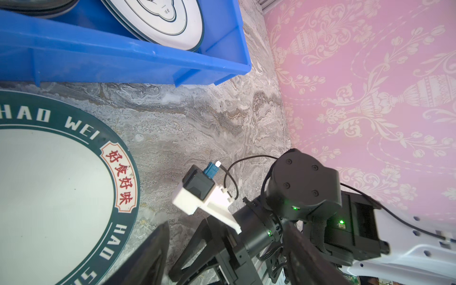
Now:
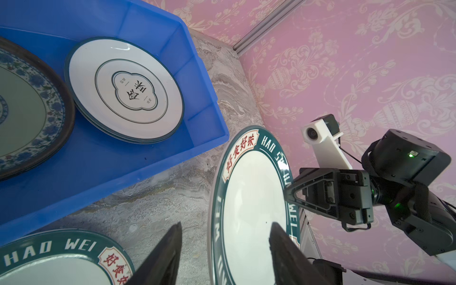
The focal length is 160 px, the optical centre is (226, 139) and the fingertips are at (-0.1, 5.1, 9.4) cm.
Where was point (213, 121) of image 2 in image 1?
[237, 48]
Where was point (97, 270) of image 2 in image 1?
[98, 162]
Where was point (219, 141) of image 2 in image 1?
[241, 68]
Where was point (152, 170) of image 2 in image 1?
[170, 54]
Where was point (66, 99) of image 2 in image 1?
out of view
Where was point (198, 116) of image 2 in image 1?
[218, 43]
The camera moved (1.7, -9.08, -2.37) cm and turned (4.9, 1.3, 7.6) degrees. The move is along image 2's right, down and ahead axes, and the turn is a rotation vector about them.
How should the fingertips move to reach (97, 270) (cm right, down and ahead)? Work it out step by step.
Same point in image 1: (98, 162)
Lens distortion: small, but non-square pixels can throw off triangulation
Depth by eye ≈ 19.3 cm
Right of the camera ≈ -15.6 cm
Down from the camera ≈ 14.8 cm
Offset = (right, down, depth) − fingertips = (-15.6, 14.8, 19.3) − (-0.1, 5.1, 9.4) = (-15.5, 9.7, 9.9) cm
Between the fingers? no
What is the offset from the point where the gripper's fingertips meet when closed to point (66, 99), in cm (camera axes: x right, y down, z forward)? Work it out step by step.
Same point in image 1: out of view, so can't triangulate
Depth by eye ≈ 19.7 cm
Right of the camera ≈ -19.7 cm
Down from the camera ≈ -4.6 cm
Offset = (right, down, depth) − fingertips = (-19.7, -4.6, 19.7) − (-0.1, 5.1, 9.4) = (-19.6, -9.7, 10.3) cm
Between the fingers? no
